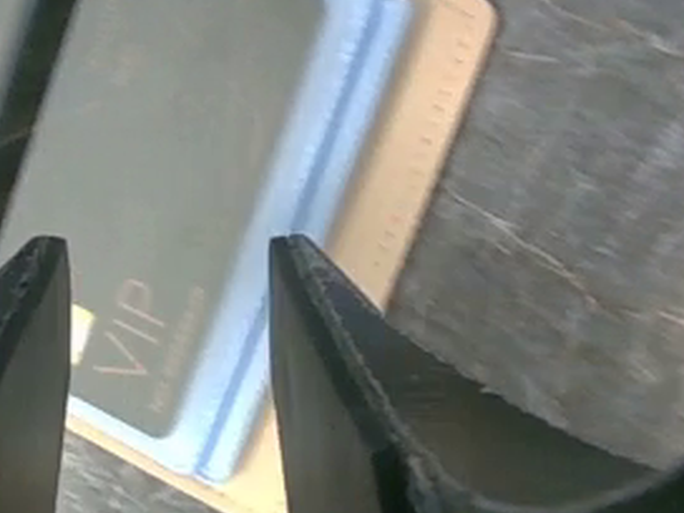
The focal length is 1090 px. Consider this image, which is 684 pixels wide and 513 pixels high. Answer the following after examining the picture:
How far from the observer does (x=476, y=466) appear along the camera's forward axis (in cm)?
7.7

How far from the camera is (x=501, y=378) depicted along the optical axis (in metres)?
0.199

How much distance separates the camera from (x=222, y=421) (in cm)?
20.1

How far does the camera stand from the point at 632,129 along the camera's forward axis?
18.9 cm

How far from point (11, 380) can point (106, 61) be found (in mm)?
119

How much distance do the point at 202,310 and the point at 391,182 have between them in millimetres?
41

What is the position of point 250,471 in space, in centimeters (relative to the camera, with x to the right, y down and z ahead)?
(-1.8, 3.9, 20.5)

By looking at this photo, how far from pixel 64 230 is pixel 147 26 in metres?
0.042

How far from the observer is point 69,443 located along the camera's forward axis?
0.717 feet

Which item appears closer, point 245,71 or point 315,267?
point 315,267

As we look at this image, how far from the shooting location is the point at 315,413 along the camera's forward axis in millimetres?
96

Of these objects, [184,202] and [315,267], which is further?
[184,202]

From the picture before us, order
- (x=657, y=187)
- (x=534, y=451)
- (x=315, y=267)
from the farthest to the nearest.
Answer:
1. (x=657, y=187)
2. (x=315, y=267)
3. (x=534, y=451)

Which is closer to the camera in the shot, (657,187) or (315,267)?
(315,267)

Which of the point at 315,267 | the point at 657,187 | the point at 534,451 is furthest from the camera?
the point at 657,187

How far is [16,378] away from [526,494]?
4.6 cm

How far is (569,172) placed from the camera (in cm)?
19.2

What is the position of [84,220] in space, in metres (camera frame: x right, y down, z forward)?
(-0.049, -0.007, 0.203)

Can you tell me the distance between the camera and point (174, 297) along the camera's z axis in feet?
0.658

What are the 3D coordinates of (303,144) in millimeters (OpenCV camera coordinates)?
(-7, -20, 195)

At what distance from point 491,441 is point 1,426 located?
3.8cm

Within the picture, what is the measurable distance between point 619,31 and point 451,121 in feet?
0.103

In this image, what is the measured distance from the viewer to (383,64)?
0.637 ft
